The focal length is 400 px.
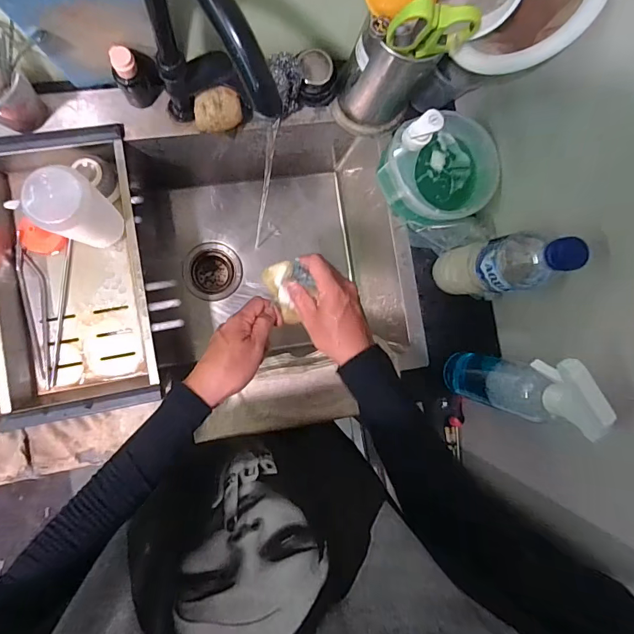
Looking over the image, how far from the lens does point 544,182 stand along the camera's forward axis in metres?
0.471

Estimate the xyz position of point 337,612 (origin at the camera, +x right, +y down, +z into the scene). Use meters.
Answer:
(0.010, 0.162, 0.238)

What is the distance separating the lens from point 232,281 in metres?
0.750

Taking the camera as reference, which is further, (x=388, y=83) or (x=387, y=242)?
(x=387, y=242)

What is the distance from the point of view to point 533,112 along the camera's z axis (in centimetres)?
45.8

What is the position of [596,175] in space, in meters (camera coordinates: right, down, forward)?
(0.275, -0.143, 0.408)

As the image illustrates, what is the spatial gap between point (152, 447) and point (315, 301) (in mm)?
231

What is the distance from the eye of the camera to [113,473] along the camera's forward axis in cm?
37.5

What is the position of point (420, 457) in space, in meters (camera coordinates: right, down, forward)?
(0.163, 0.222, 0.682)

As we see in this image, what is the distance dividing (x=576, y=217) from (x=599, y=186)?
0.041 m

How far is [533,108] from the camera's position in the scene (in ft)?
1.494

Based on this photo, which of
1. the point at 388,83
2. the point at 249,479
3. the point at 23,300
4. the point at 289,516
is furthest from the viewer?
the point at 23,300

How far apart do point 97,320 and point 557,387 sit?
0.570m

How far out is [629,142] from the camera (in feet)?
1.216

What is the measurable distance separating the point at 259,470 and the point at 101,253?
1.253 feet

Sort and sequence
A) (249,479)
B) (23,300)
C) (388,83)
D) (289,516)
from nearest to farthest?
(289,516) < (249,479) < (388,83) < (23,300)

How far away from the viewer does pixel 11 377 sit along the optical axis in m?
0.501

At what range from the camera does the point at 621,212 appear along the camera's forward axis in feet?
1.315

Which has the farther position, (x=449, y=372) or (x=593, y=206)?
(x=449, y=372)

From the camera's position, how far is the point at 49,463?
1.665ft

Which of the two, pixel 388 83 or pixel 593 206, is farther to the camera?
pixel 388 83

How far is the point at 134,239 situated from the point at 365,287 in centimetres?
40.2

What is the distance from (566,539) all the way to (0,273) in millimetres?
801
